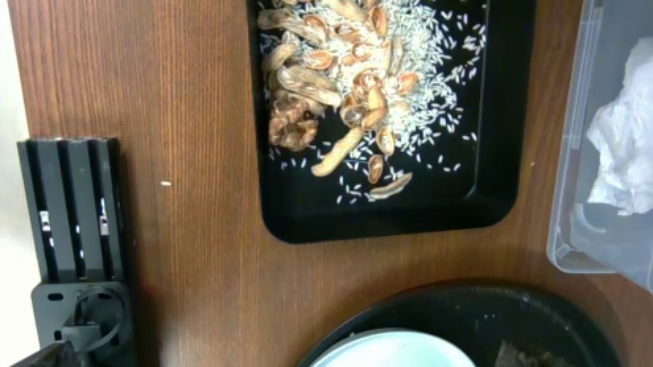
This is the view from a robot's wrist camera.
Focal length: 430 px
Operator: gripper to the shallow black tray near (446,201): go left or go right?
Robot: right
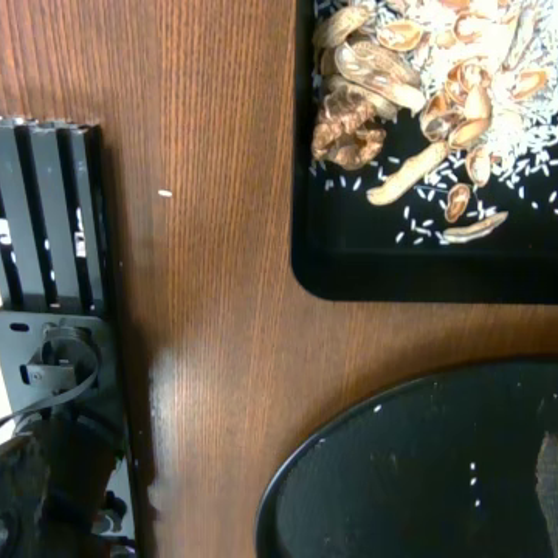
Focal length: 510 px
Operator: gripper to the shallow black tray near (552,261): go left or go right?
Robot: right
